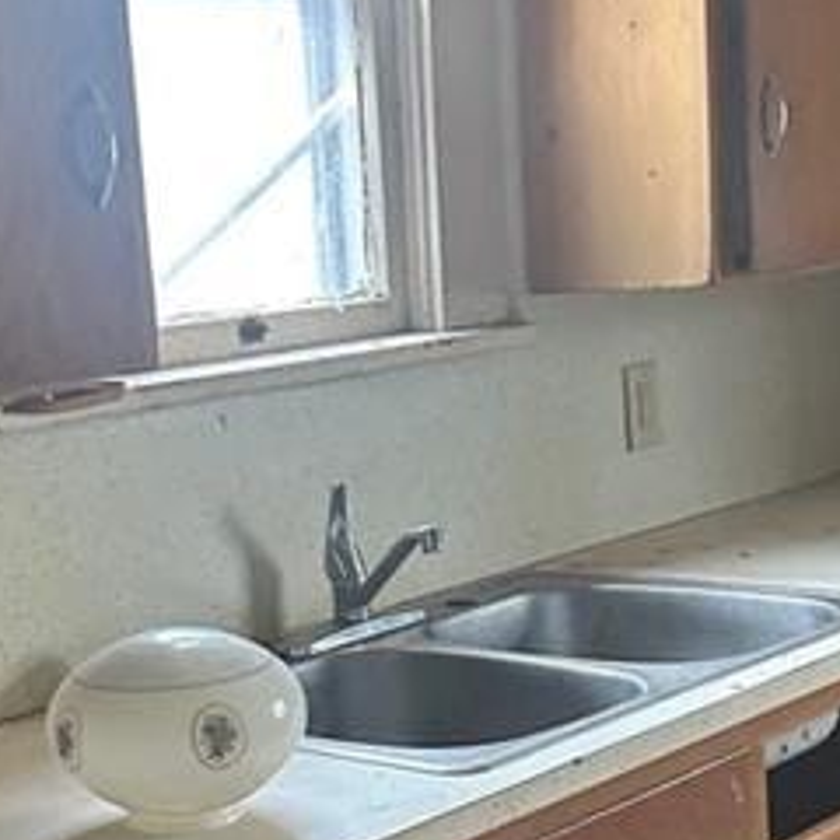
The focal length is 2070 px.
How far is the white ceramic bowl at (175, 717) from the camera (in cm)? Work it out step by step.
Edge pixels: (45, 728), (307, 728)
Actual size: about 20.8 cm
Size in pixels = 307 - 45 = 262 px
Distance = focal length * actual size / size in pixels = 2070 * 20.8 / 262 = 164.3 cm
